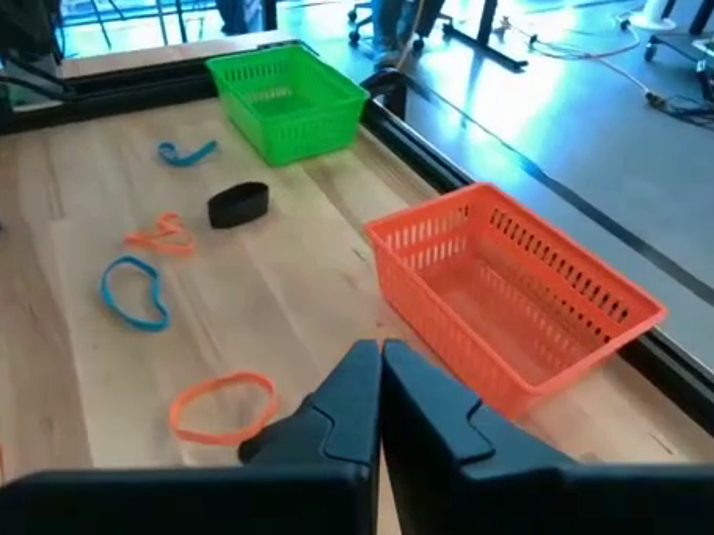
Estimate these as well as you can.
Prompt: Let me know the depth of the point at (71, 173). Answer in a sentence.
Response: The point at (71, 173) appears at a camera distance of 46 cm.

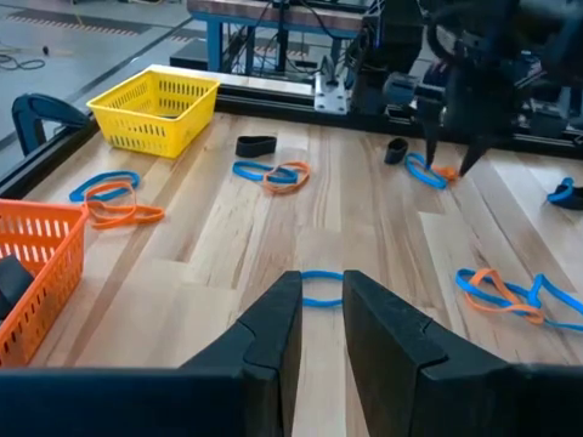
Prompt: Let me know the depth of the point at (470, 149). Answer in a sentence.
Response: The point at (470, 149) appears at a camera distance of 44 cm.

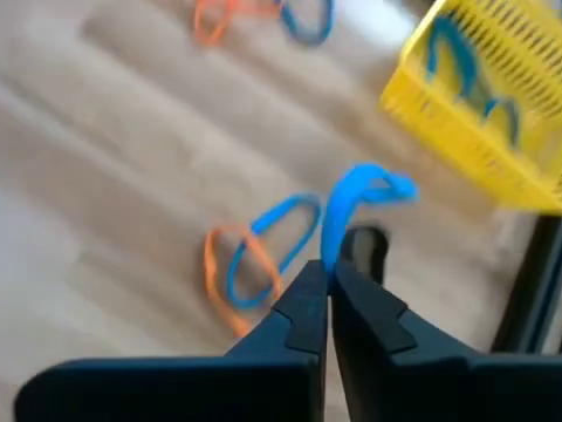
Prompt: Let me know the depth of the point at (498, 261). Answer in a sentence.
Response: The point at (498, 261) appears at a camera distance of 27 cm.

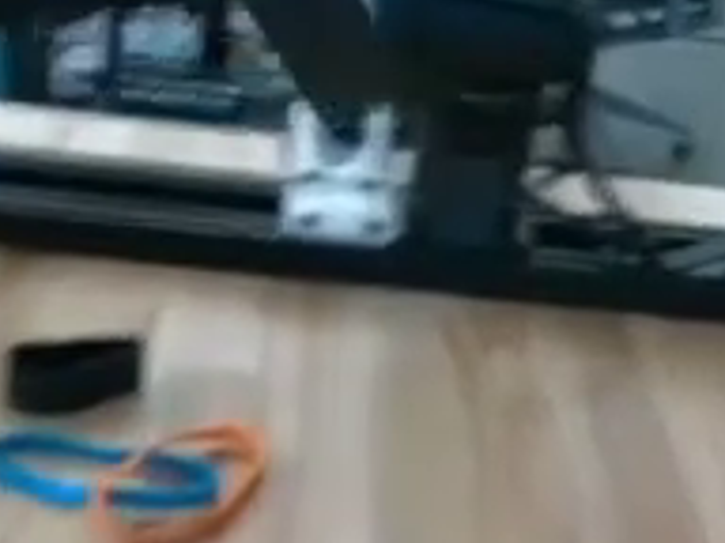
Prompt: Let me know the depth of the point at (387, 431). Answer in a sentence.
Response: The point at (387, 431) appears at a camera distance of 46 cm.

